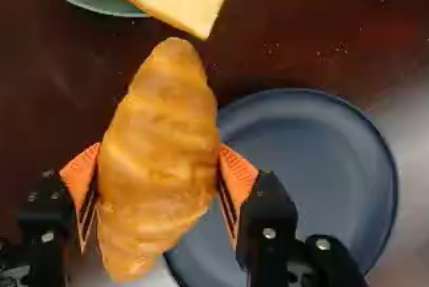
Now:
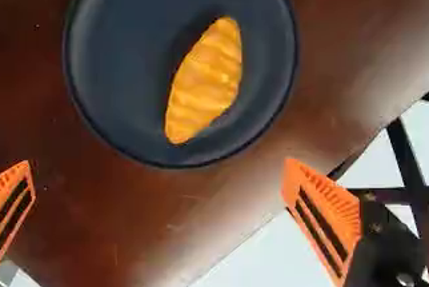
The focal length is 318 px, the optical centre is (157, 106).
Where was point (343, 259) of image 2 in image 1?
moved
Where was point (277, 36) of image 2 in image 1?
[373, 208]
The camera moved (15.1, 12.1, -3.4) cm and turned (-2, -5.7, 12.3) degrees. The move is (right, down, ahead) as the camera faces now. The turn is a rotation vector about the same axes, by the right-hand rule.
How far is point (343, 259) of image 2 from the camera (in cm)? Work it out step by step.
Same point in image 1: it moved, so can't triangulate
Depth ≈ 12.3 cm
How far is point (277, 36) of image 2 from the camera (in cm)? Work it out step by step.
Same point in image 1: (373, 208)
Lens distortion: small
With the camera's turn undone = (373, 208) rotated by (2, 5.7, -12.3) degrees = (438, 149)
Shift in x = 438 - 277 = 161 px
Pixels from centre = 438 - 157 = 281 px
Depth = (focal length * move right - pixels from centre * move ahead) / shift = (318 * 15.1 - 281 * (-3.4)) / 161 = (4801.8 - (-955.4)) / 161 = 5757.2 / 161 = 35.8 cm
